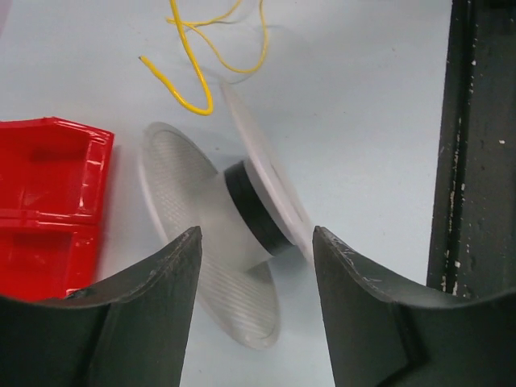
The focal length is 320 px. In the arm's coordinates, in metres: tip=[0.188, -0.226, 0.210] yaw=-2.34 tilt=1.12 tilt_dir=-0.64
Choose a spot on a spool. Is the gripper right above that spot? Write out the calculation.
Spool: at (234, 201)
Going straight down, the gripper lands at: (292, 245)
Error right in the image ≈ -0.038 m
Error up in the image ≈ 0.032 m
Image right, in the arm's axes = (cos(yaw), sin(yaw)) = (cos(-2.34), sin(-2.34)) = (-0.696, -0.718)
Image up, in the arm's axes = (-sin(yaw), cos(yaw)) = (0.718, -0.696)
Move = error right · image right + error up · image up = -0.038 · (-0.696, -0.718) + 0.032 · (0.718, -0.696) = (0.049, 0.005) m
New position = tip + move = (0.188, -0.226) + (0.049, 0.005) = (0.237, -0.221) m
Length of the move = √(0.049² + 0.005²) = 0.049 m
Lined up (within 0.02 m)? 0.049 ≥ 0.02, so no
